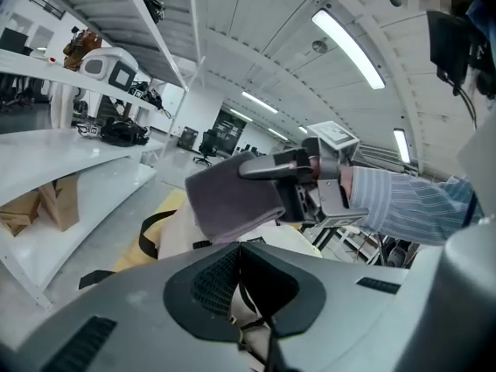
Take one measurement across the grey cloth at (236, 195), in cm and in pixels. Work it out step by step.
Physical span ≈ 12.5 cm
Edge pixels: (195, 216), (267, 180)
Apparent span = √((267 − 195)² + (216 − 180)²) = 80 px
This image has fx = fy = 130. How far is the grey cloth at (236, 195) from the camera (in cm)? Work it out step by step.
Depth = focal length × physical span ÷ apparent span = 130 × 12.5 ÷ 80 = 20.3 cm
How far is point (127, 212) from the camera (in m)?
1.065
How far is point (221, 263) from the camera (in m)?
0.079
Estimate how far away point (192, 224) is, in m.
0.208
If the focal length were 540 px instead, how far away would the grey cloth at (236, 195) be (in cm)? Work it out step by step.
Depth = focal length × physical span ÷ apparent span = 540 × 12.5 ÷ 80 = 84.4 cm
